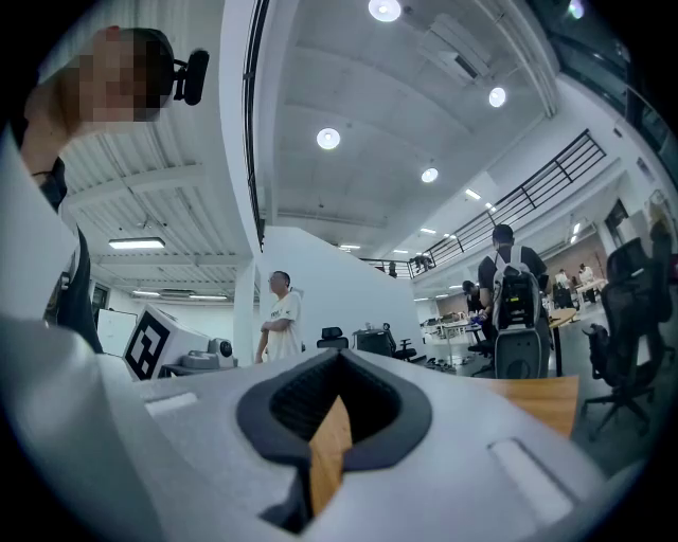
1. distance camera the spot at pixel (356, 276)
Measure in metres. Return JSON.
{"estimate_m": 3.96}
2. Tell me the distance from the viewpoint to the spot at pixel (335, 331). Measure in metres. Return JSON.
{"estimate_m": 2.52}
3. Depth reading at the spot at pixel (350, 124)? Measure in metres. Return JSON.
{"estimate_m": 3.61}
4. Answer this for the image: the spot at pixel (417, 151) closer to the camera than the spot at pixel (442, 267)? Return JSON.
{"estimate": true}
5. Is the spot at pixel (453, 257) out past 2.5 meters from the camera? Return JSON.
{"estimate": true}
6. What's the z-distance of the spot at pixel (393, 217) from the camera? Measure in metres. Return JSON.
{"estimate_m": 7.51}
